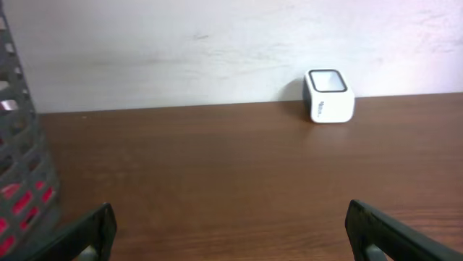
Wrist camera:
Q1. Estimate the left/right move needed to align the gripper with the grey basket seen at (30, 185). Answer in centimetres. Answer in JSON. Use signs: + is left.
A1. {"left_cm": 22.1}

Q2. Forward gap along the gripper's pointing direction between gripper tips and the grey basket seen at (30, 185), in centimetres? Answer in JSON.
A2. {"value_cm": 13.1}

